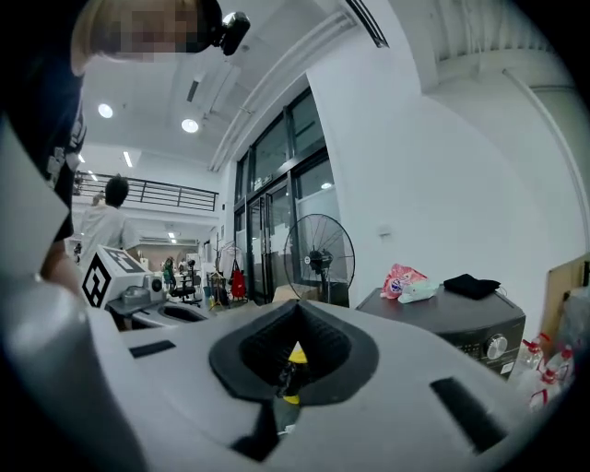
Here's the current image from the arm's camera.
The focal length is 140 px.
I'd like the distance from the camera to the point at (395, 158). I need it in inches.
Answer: about 38.1 inches
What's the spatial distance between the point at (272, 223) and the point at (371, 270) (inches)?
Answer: about 80.7 inches
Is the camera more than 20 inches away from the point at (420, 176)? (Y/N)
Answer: Y
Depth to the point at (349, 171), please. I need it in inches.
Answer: about 50.2 inches
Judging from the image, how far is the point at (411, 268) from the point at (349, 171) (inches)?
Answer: about 41.8 inches
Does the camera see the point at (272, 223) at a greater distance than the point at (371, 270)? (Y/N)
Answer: Y
